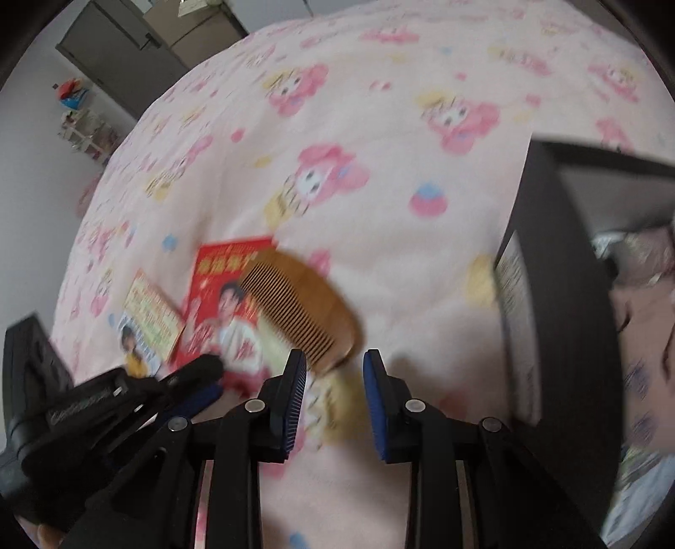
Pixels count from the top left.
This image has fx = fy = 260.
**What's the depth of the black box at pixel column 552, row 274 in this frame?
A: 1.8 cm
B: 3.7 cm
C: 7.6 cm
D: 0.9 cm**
C

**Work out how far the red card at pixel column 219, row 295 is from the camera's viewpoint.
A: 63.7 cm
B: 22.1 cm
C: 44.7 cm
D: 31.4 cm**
B

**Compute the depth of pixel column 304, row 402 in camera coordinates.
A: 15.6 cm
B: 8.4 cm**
A

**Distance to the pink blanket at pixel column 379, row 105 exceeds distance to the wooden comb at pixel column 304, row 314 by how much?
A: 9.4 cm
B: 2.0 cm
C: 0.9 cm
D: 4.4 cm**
D

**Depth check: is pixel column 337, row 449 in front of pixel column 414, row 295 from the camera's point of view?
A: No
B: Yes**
B

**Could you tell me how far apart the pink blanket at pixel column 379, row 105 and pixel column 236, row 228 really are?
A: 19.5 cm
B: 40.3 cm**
A

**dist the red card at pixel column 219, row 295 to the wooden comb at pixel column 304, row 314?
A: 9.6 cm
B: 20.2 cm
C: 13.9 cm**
A

